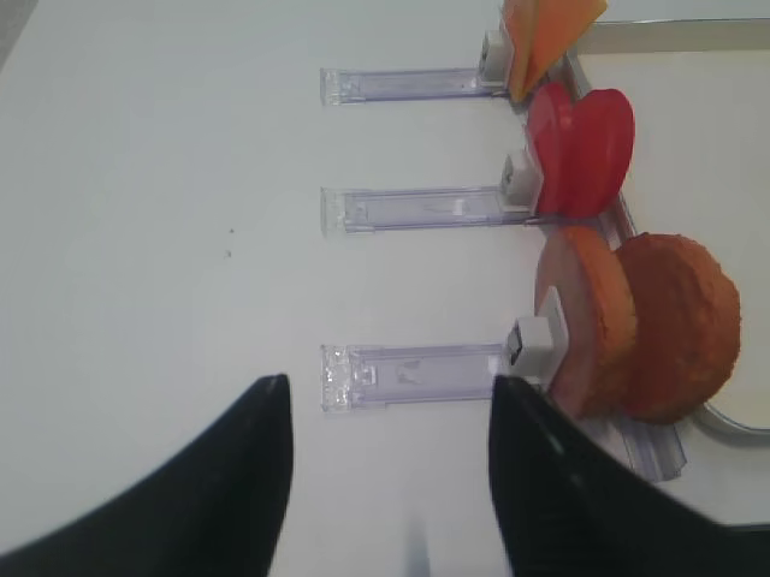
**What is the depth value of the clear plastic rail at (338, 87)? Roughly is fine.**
499 mm

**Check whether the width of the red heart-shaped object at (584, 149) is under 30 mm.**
Nope

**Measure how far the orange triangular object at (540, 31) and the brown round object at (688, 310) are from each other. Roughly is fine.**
263 mm

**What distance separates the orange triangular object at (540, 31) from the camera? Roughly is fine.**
443 mm

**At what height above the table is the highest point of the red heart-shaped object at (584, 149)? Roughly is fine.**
84 mm

